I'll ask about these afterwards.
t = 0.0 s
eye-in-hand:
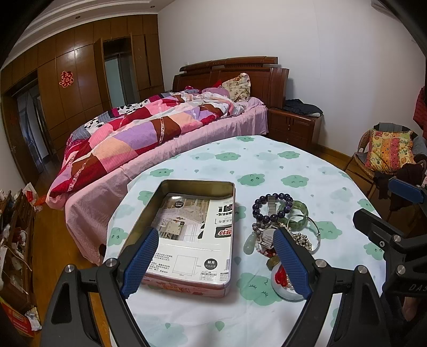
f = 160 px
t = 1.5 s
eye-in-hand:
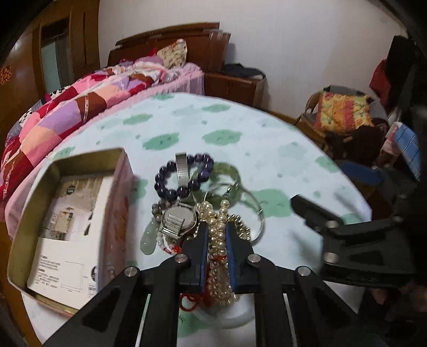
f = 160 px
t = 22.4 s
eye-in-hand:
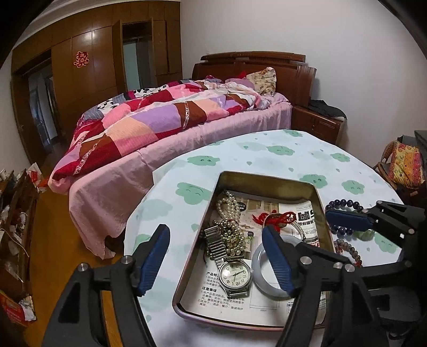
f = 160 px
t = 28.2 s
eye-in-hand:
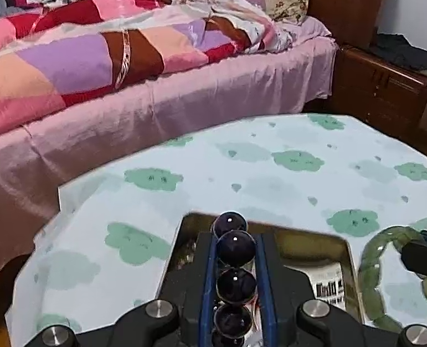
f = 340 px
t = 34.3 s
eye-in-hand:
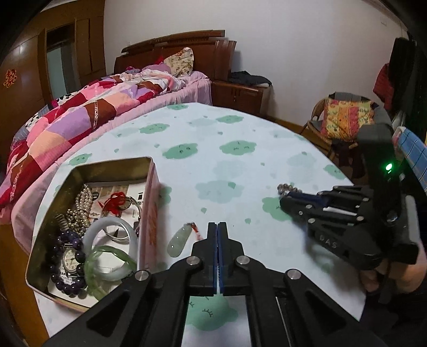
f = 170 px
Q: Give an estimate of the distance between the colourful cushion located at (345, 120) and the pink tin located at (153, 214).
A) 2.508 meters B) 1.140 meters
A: B)
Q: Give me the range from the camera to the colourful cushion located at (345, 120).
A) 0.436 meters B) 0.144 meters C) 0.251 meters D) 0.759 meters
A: D)
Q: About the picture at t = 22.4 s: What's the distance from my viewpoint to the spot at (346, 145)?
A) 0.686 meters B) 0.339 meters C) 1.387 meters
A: C)
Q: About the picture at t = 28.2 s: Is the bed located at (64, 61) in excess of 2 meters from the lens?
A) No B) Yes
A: A)
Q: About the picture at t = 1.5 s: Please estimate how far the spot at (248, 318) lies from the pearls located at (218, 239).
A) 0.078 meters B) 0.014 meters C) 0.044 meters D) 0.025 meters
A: A)
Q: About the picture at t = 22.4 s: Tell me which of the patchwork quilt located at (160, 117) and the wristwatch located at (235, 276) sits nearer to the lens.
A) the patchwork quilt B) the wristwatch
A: B)
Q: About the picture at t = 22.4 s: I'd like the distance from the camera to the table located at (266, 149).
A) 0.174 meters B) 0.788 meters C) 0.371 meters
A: C)
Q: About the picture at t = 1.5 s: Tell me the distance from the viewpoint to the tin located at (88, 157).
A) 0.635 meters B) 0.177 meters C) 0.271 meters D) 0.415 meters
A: B)
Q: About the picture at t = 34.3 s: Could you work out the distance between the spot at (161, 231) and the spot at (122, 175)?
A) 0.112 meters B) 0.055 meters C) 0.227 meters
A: A)
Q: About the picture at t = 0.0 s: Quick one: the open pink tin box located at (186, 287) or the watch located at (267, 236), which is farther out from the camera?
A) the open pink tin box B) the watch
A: B)
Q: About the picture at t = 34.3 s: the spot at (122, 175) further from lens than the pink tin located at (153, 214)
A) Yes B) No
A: A)
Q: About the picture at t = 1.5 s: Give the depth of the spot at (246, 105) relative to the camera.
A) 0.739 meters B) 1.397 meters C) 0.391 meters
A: B)
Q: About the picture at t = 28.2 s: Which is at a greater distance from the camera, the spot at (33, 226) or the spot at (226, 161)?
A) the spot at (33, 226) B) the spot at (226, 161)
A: A)
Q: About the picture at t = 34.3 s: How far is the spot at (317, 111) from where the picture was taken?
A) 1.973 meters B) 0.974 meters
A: B)
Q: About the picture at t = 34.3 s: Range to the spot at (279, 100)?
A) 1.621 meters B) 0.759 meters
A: A)
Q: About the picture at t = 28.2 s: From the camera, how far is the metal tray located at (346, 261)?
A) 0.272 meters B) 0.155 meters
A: A)
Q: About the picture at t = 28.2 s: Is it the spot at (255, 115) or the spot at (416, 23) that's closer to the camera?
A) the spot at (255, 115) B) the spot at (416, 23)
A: A)
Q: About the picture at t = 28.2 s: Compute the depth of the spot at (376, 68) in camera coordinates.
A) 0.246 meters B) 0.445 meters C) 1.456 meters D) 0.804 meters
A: C)
